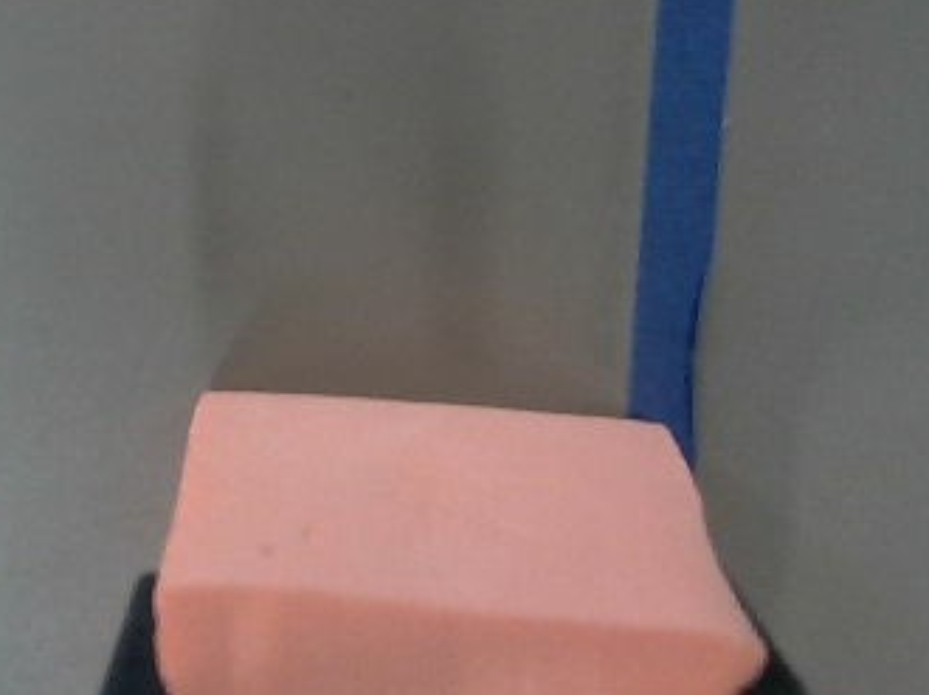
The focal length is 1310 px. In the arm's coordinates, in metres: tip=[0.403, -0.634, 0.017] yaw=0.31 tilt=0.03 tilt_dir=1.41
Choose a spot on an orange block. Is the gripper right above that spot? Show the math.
Orange block: at (446, 620)
Spot straight below the gripper: (426, 639)
Error right in the picture ≈ -0.001 m
Error up in the picture ≈ 0.017 m
Picture right, in the arm's axes = (cos(yaw), sin(yaw)) = (cos(0.31), sin(0.31)) = (0.952, 0.305)
Picture up, in the arm's axes = (-sin(yaw), cos(yaw)) = (-0.305, 0.952)
Move = error right · picture right + error up · picture up = -0.001 · (0.952, 0.305) + 0.017 · (-0.305, 0.952) = (-0.006, 0.016) m
Target = tip + move = (0.403, -0.634) + (-0.006, 0.016) = (0.397, -0.618) m
Length of the move = √((-0.006)² + 0.016²) = 0.017 m
Lined up (within 0.02 m)? 0.017 < 0.02, so yes
